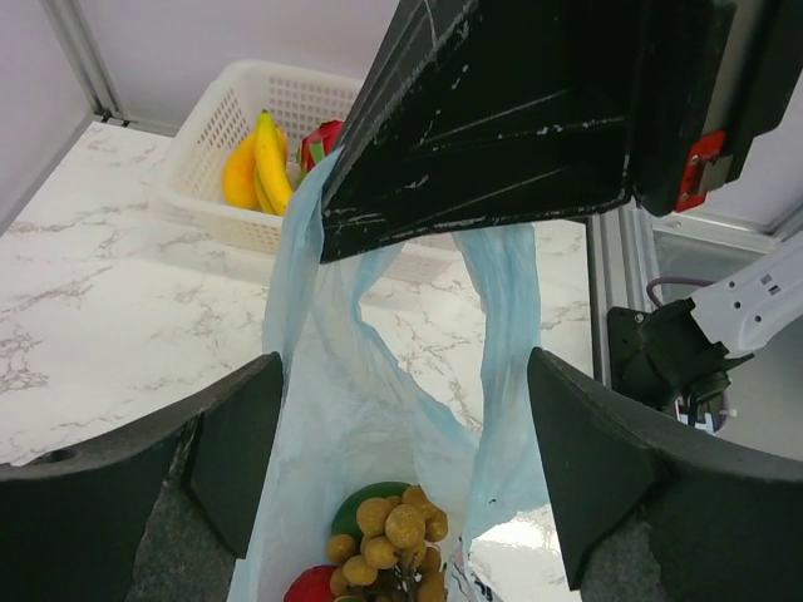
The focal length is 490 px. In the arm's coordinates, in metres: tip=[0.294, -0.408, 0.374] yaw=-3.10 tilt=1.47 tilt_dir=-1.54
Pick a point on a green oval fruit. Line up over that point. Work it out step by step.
Green oval fruit: pixel (344, 523)
Spot straight below the gripper: (376, 519)
Offset right in the image ≈ -0.025 m
Offset up in the image ≈ 0.005 m
Image right, in the arm's axes = (cos(yaw), sin(yaw)) = (cos(-3.10), sin(-3.10)) = (-0.999, -0.042)
Image up, in the arm's axes = (-sin(yaw), cos(yaw)) = (0.042, -0.999)
Move = offset right × image right + offset up × image up = -0.025 × (-0.999, -0.042) + 0.005 × (0.042, -0.999) = (0.025, -0.004) m
Goal = tip + move = (0.294, -0.408) + (0.025, -0.004) = (0.319, -0.412) m
Length of the move = √(0.025² + (-0.004)²) = 0.025 m
Lined up before the move (within 0.02 m)? 0.025 ≥ 0.02, so no
